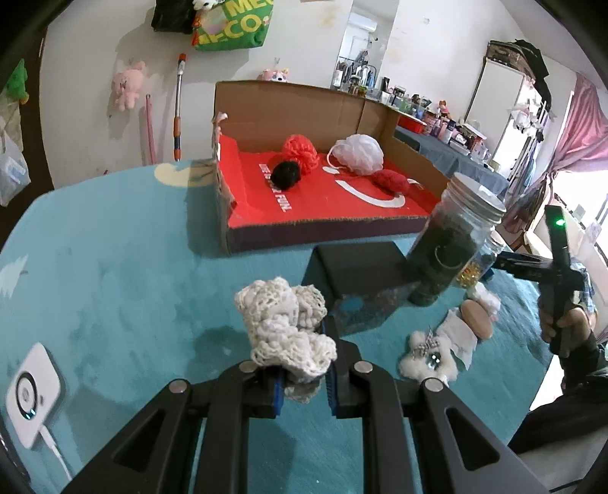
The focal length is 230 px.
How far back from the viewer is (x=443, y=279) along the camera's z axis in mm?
185

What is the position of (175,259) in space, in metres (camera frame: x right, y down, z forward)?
(-0.121, -0.004, 0.194)

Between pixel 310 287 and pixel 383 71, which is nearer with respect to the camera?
pixel 310 287

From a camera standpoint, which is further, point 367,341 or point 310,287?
point 367,341

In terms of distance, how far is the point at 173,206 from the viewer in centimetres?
24.7

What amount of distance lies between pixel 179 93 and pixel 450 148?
4.674 feet

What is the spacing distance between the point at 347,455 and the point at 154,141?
1.38 metres

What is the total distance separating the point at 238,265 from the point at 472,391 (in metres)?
0.25

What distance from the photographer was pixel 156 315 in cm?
15.3

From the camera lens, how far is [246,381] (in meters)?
0.07

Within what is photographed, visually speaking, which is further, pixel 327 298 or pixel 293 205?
pixel 293 205

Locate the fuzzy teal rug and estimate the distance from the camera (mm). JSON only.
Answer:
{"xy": [113, 274], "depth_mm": 166}

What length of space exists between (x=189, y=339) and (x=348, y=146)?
1.281 ft

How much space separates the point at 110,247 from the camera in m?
0.18

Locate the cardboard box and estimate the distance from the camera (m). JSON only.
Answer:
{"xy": [296, 106], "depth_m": 0.343}

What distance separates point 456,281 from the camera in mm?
253

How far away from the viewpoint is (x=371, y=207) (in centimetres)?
31.9

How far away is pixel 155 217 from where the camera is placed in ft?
0.75

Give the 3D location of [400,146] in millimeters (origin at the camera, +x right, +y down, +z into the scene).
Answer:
(194, -238, 401)
